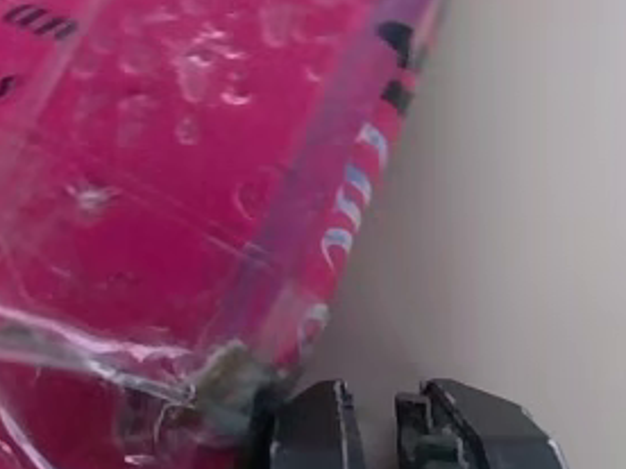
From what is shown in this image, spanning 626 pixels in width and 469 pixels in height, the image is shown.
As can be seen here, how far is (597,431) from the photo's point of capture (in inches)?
4.11

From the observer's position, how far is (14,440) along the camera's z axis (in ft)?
0.263

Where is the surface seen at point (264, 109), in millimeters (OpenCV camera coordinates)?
(-5, -13, 96)

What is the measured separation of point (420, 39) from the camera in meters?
0.102

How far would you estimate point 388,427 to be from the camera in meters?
0.105

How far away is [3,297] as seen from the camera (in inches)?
3.36

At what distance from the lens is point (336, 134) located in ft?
0.314

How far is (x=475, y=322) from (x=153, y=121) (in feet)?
0.152

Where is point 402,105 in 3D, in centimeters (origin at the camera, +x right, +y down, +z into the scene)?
(1.0, -1.4, 9.9)

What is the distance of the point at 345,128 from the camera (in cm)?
9.6

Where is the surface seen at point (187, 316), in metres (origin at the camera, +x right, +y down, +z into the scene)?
(-0.012, 0.008, 0.086)

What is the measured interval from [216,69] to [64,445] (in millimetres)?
43

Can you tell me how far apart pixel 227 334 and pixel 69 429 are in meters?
0.017

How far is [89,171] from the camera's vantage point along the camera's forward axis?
9.2 cm

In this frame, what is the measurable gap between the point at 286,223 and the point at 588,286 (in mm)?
44

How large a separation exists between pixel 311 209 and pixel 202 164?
0.012m

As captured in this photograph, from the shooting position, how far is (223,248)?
8.9 centimetres
